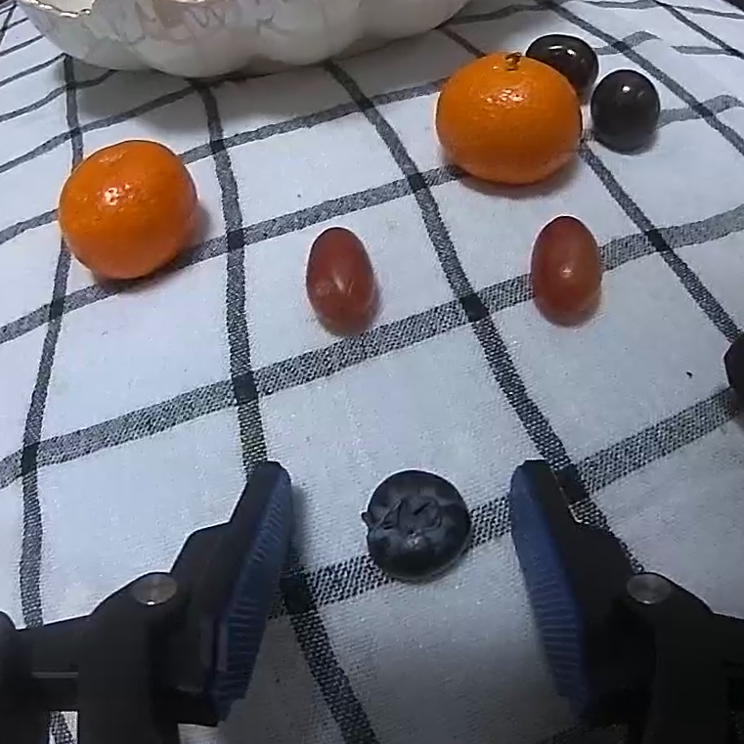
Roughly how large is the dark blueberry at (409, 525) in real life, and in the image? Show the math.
Physical size ≈ 2.0 cm
Edge pixels: (368, 533), (469, 514)
Size in the image = sqrt((469 - 368)^2 + (533 - 514)^2) = 103 px
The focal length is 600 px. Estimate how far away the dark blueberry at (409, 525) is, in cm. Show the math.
Distance = focal length * physical size / size in the image = 600 * 2.0 / 103 = 11.7 cm
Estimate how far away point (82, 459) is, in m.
0.14
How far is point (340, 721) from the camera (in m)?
0.10
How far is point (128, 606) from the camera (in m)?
0.07
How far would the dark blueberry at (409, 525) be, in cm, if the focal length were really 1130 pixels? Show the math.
Distance = focal length * physical size / size in the image = 1130 * 2.0 / 103 = 21.9 cm
